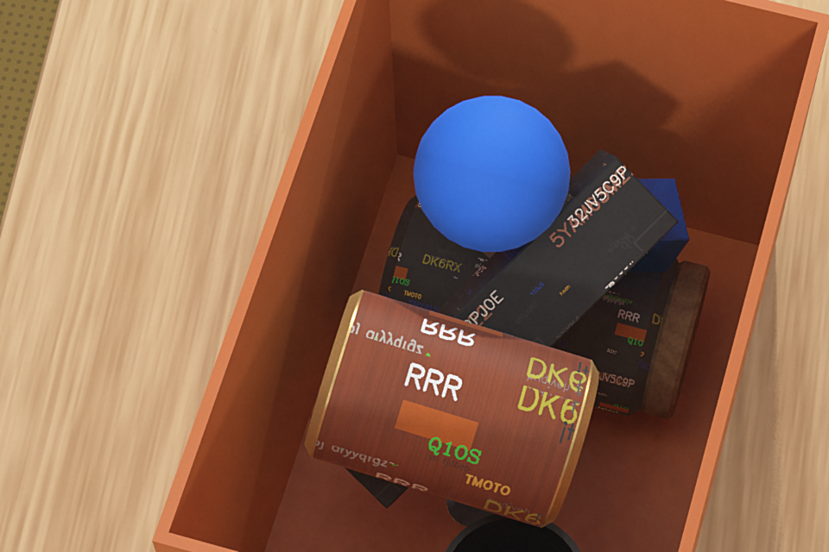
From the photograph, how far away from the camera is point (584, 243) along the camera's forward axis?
3.638 feet

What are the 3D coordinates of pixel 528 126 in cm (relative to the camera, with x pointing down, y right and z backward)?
(-6.3, 4.7, -107.6)

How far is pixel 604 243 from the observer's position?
1110mm

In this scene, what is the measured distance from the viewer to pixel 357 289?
127.2cm

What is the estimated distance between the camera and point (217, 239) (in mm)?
1289

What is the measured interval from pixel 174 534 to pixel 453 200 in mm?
189

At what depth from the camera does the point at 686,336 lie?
117.6cm

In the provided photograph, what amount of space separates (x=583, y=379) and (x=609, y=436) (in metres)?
0.175

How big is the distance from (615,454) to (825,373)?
11.2 cm

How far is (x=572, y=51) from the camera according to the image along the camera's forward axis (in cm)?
116.1

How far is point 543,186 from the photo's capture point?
1.074m

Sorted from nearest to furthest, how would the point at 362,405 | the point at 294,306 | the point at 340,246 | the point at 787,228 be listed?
the point at 362,405
the point at 294,306
the point at 340,246
the point at 787,228

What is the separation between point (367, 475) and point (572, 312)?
0.372ft

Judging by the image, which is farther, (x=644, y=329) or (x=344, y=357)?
(x=644, y=329)

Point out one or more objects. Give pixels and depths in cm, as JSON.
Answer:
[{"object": "ball", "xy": [491, 173], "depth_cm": 106.6}]

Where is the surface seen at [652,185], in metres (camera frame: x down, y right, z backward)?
(-0.041, 0.108, -1.169)

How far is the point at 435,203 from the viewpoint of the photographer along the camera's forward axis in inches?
42.54

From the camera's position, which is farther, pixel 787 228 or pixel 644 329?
pixel 787 228
